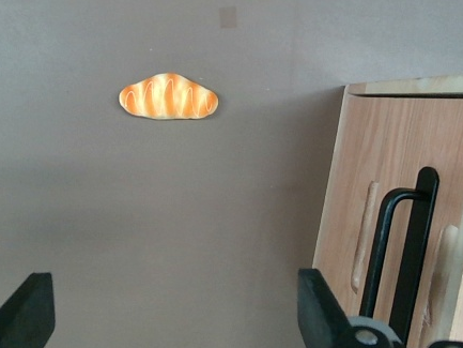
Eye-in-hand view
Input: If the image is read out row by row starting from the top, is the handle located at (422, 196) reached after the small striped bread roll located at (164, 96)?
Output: Yes
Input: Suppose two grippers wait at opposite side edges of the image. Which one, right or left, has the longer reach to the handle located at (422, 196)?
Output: Left
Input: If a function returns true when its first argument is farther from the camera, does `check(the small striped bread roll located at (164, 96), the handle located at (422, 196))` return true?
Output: Yes
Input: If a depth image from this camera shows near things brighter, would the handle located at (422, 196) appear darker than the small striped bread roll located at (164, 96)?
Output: No
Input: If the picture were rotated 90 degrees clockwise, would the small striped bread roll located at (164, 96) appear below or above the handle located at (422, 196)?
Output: Above
